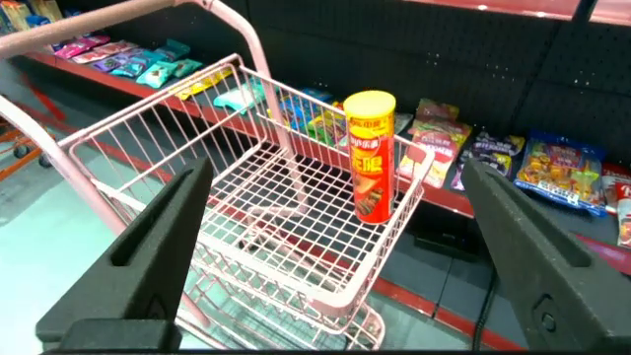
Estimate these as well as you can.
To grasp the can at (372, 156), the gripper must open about 60 mm.
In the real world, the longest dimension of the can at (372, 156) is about 211 mm.
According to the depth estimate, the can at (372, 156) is 452 mm from the camera.
